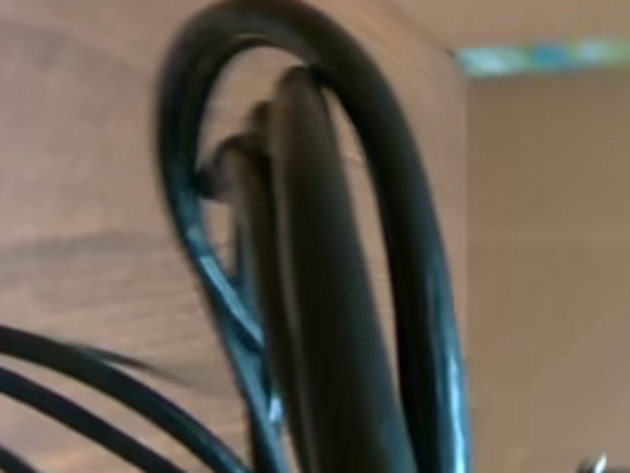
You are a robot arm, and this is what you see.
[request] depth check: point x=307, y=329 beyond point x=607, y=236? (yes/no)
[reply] No
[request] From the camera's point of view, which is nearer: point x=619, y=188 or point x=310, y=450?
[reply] Point x=310, y=450 is the nearer one.
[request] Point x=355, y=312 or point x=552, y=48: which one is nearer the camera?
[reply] It's point x=355, y=312.
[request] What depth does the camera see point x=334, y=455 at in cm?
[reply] 6.4 centimeters.
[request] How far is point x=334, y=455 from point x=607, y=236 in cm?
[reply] ~90.1 centimeters
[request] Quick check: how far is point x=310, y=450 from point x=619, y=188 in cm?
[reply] Around 90.6 centimeters, point to point.
